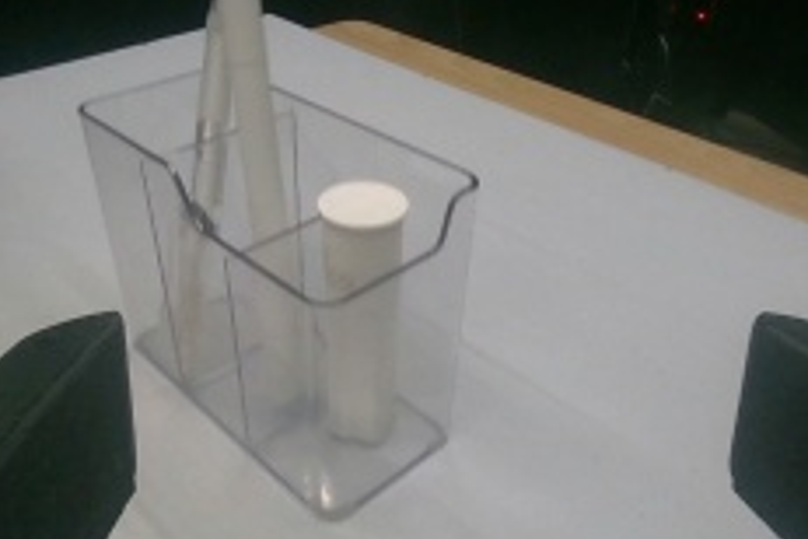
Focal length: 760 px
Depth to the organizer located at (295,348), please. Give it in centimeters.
20.7 centimeters or so.

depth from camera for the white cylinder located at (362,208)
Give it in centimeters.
I'd estimate 22.1 centimeters.

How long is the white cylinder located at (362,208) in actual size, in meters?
My estimate is 0.076 meters.

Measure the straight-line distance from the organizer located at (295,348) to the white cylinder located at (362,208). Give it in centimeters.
About 4.6 centimeters.

